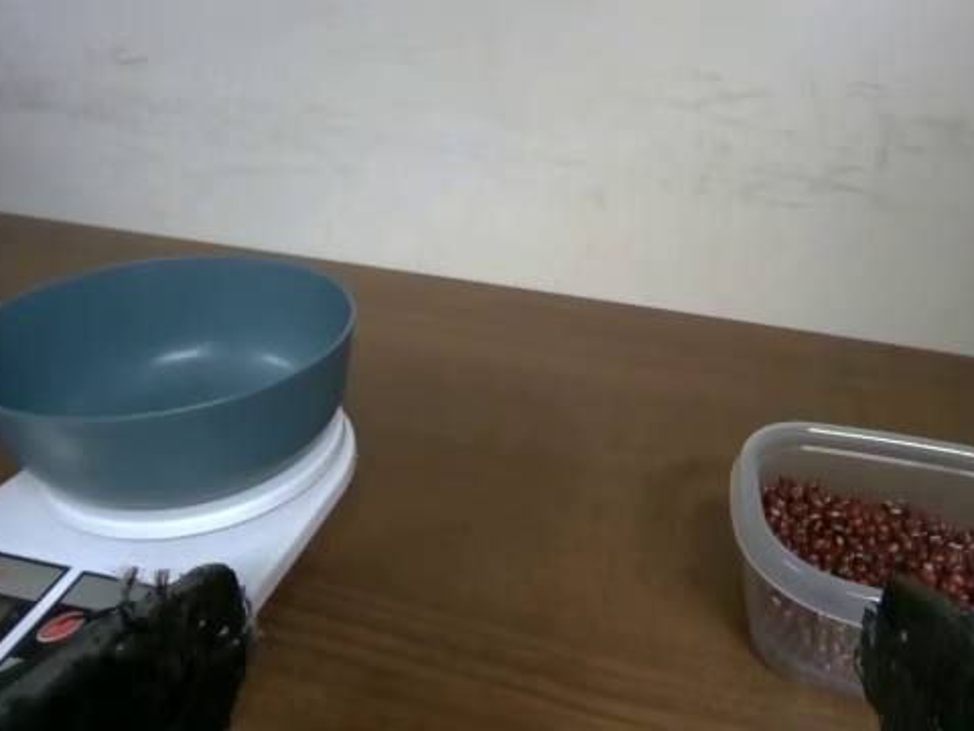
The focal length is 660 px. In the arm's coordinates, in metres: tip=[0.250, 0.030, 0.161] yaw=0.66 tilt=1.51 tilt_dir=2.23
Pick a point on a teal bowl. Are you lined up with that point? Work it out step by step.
Teal bowl: pixel (145, 366)
Where the gripper would land if it went straight down: below the image
Error right in the image ≈ -0.230 m
Error up in the image ≈ 0.255 m
Image right, in the arm's axes = (cos(yaw), sin(yaw)) = (cos(0.66), sin(0.66)) = (0.790, 0.613)
Image up, in the arm's axes = (-sin(yaw), cos(yaw)) = (-0.613, 0.790)
Move = error right × image right + error up × image up = -0.230 × (0.790, 0.613) + 0.255 × (-0.613, 0.790) = (-0.338, 0.060) m
New position = tip + move = (0.250, 0.030) + (-0.338, 0.060) = (-0.088, 0.090) m
Length of the move = √((-0.338)² + 0.060²) = 0.343 m
Lined up (within 0.02 m)? 0.343 ≥ 0.02, so no
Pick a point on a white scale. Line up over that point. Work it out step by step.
White scale: pixel (1, 569)
Where the gripper would land if it went straight down: below the image
Error right in the image ≈ -0.231 m
Error up in the image ≈ 0.133 m
Image right, in the arm's axes = (cos(yaw), sin(yaw)) = (cos(0.66), sin(0.66)) = (0.790, 0.613)
Image up, in the arm's axes = (-sin(yaw), cos(yaw)) = (-0.613, 0.790)
Move = error right × image right + error up × image up = -0.231 × (0.790, 0.613) + 0.133 × (-0.613, 0.790) = (-0.264, -0.037) m
New position = tip + move = (0.250, 0.030) + (-0.264, -0.037) = (-0.014, -0.007) m
Length of the move = √((-0.264)² + (-0.037)²) = 0.267 m
Lined up before the move (within 0.02 m)? 0.267 ≥ 0.02, so no
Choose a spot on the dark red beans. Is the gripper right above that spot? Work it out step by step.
Dark red beans: pixel (895, 549)
Where the gripper would land if it went straight down: below the image
Error right in the image ≈ 0.157 m
Error up in the image ≈ 0.155 m
Image right, in the arm's axes = (cos(yaw), sin(yaw)) = (cos(0.66), sin(0.66)) = (0.790, 0.613)
Image up, in the arm's axes = (-sin(yaw), cos(yaw)) = (-0.613, 0.790)
Move = error right × image right + error up × image up = 0.157 × (0.790, 0.613) + 0.155 × (-0.613, 0.790) = (0.029, 0.219) m
New position = tip + move = (0.250, 0.030) + (0.029, 0.219) = (0.279, 0.249) m
Length of the move = √(0.029² + 0.219²) = 0.221 m
Lined up (within 0.02 m)? 0.221 ≥ 0.02, so no
